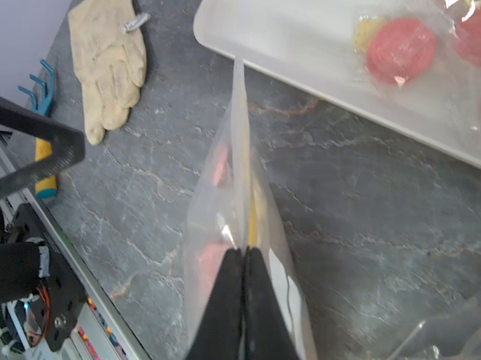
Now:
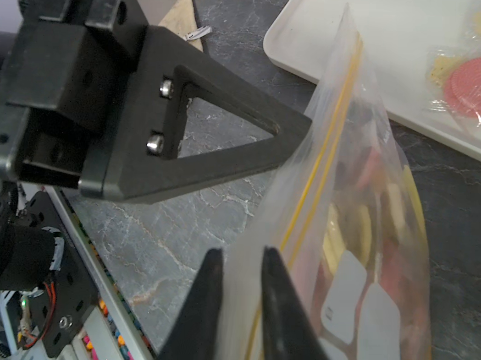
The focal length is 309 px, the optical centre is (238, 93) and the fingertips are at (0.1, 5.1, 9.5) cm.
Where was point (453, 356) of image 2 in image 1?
[377, 319]
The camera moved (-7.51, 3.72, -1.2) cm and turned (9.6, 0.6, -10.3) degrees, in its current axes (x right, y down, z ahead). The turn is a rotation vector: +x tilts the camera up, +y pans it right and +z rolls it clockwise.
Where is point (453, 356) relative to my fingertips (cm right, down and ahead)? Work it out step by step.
Match in image 1: (377, 319)
Lens distortion: small
With the camera's turn undone = (377, 319) rotated by (-9.6, -0.6, 10.3) degrees = (341, 435)
Disparity in x = 341 - 453 = -112 px
Pixels from centre = 341 - 238 = 103 px
Depth = (focal length × move right - pixels from centre × move ahead) / disparity = (309 × (-7.51) - 103 × (-1.2)) / (-112) = (-2320.59 - (-123.6)) / (-112) = -2196.99 / (-112) = 19.6 cm
Right of the camera ≈ 13.7 cm
Down from the camera ≈ 15.6 cm
Offset = (right, down, depth) - fingertips = (13.7, 15.6, 19.6) - (0.1, 5.1, 9.5) = (13.6, 10.5, 10.1) cm
If I closed now, would that point be between the fingertips? no
